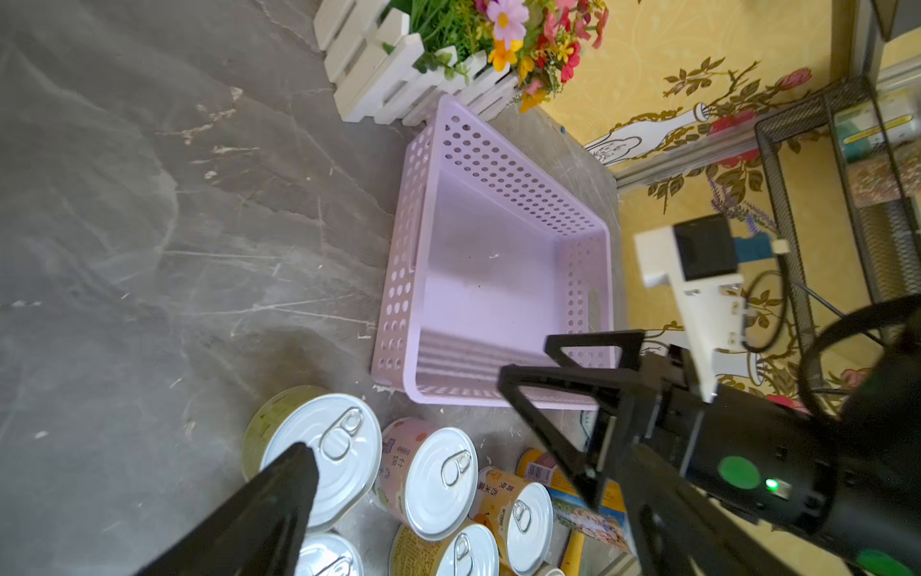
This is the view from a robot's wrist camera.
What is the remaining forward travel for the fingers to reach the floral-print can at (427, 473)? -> Roughly 99 millimeters ahead of the tips.
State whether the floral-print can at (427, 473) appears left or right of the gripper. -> Left!
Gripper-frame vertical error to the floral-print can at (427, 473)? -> The gripper should go 154 millimeters down.
